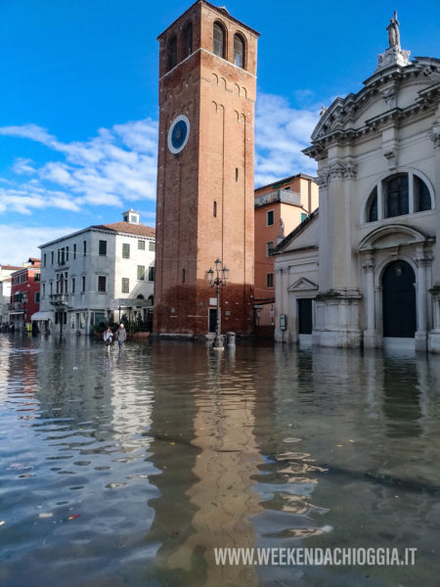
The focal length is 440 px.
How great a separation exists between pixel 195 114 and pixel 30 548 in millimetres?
36395

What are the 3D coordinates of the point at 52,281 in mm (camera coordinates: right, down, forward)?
(-21752, -1585, 56656)

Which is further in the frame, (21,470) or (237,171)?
(237,171)

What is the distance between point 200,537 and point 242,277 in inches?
1356

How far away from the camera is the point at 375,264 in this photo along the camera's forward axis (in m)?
22.7

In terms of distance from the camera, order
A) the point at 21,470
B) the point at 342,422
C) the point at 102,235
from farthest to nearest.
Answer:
1. the point at 102,235
2. the point at 342,422
3. the point at 21,470

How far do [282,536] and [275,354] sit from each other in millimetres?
15946

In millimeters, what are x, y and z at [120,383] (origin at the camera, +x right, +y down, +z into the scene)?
(-2313, 2085, 10180)

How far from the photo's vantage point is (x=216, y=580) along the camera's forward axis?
2451 millimetres

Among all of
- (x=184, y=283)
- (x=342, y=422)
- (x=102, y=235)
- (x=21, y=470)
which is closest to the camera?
(x=21, y=470)

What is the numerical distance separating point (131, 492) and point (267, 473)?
4.18 ft

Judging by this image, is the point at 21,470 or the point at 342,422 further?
the point at 342,422

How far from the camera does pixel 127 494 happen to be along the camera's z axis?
358cm

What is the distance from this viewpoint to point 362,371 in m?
12.4

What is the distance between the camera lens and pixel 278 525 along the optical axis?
3057mm

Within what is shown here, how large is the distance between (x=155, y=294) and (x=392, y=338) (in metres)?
22.0

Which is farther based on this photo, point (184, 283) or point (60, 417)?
point (184, 283)

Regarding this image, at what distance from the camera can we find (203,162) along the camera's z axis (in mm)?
35000

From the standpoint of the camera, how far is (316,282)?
1038 inches

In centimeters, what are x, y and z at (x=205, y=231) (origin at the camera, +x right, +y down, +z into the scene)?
(-113, -495, 3484)

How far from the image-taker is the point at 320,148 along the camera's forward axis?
2545cm

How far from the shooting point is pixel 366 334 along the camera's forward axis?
22516 mm

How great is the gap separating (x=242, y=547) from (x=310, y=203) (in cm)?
4224
